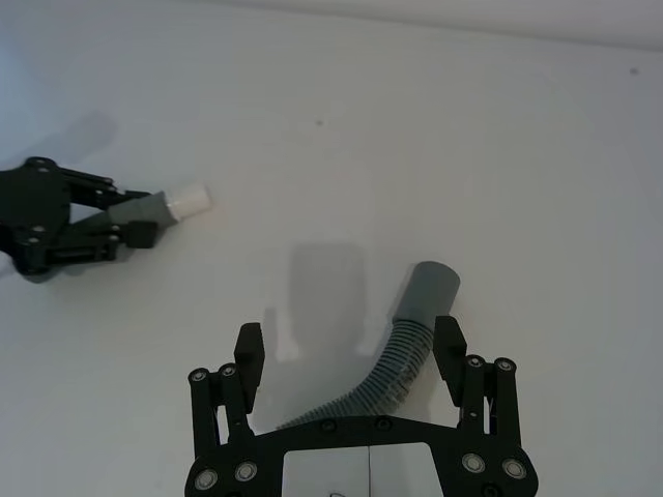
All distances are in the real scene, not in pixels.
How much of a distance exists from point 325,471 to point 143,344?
0.208 meters

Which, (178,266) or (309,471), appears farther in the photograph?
(178,266)

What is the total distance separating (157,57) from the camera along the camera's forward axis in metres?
0.439

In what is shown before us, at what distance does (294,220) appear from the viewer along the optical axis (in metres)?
0.306

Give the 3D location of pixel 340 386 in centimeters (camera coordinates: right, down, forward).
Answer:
(0.4, 8.3, 24.4)

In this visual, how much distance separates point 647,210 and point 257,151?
0.303 m

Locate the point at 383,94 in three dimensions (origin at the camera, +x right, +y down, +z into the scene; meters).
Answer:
(0.045, -0.139, 0.366)

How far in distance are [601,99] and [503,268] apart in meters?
0.189

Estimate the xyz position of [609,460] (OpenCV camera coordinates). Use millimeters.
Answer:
(151, 116, 221)

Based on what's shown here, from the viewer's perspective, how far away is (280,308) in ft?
0.880

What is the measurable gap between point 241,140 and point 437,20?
0.246 metres

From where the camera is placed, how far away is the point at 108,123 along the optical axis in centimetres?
39.4

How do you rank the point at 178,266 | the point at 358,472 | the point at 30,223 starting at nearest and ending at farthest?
1. the point at 358,472
2. the point at 30,223
3. the point at 178,266

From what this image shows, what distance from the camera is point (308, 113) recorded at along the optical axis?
14.47 inches

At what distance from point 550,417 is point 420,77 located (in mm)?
295

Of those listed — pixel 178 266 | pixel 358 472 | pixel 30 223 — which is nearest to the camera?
pixel 358 472

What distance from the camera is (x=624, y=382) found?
239 mm

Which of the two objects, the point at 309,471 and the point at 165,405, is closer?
the point at 309,471

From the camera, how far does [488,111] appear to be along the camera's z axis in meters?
0.342

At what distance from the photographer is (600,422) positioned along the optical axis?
0.754 ft

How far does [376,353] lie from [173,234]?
0.586 feet

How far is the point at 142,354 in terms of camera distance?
0.867 feet
